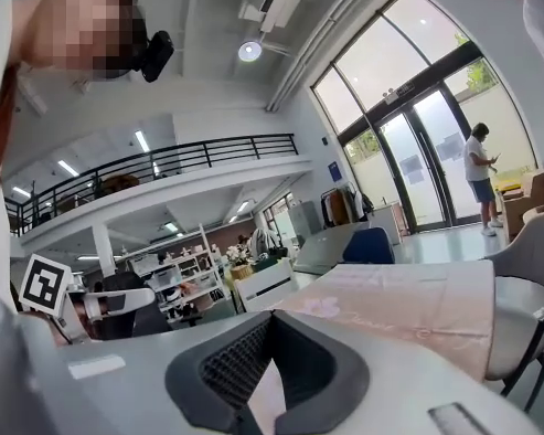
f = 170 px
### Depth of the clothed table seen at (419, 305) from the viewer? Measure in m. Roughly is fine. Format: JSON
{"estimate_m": 0.3}

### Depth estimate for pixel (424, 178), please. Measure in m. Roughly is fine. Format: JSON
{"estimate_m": 2.5}

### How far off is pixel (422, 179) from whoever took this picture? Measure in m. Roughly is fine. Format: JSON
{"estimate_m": 2.5}

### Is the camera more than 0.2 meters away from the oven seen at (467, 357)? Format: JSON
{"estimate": null}

